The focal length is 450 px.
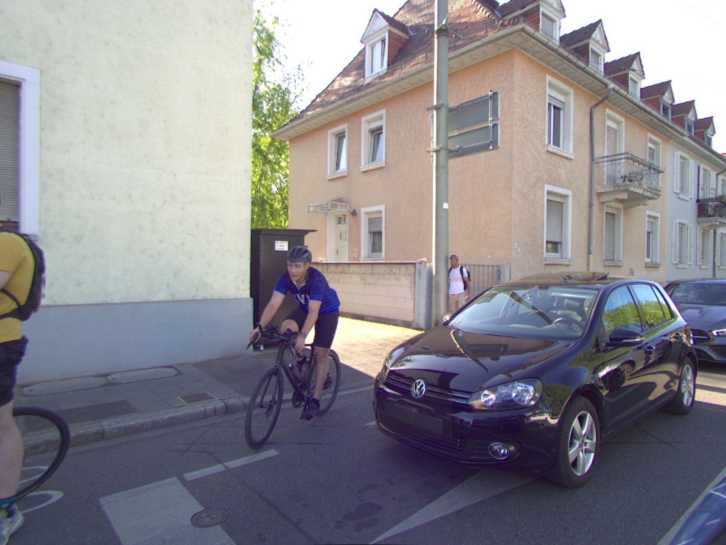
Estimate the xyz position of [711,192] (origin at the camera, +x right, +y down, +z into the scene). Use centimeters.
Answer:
(1929, -426, 2485)

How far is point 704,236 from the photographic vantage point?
23531 millimetres

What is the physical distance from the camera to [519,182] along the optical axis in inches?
480

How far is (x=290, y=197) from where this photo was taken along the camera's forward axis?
2091cm

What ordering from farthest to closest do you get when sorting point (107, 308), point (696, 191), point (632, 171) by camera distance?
1. point (696, 191)
2. point (632, 171)
3. point (107, 308)

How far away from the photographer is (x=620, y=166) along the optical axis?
16940 mm

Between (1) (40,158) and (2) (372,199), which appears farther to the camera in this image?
(2) (372,199)

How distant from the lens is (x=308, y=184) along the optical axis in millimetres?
19746

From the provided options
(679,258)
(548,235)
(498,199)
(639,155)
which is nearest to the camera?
(498,199)

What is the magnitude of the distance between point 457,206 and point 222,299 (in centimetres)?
861

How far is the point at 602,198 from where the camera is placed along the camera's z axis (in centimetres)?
1565

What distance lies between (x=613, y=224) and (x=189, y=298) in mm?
15820

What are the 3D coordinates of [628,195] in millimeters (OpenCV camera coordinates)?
(9017, -2513, 15290)

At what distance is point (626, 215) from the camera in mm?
17008

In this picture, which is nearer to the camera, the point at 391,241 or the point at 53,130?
the point at 53,130

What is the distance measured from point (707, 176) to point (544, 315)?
1038 inches

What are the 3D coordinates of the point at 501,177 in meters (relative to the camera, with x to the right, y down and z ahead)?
(3.82, -2.50, 12.36)

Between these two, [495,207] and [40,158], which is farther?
[495,207]

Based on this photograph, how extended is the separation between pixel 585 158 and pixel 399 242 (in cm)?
659

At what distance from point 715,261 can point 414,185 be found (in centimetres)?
2085

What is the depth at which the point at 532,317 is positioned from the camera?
529 centimetres

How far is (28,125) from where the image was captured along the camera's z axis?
17.5 feet

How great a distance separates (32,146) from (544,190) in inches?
474
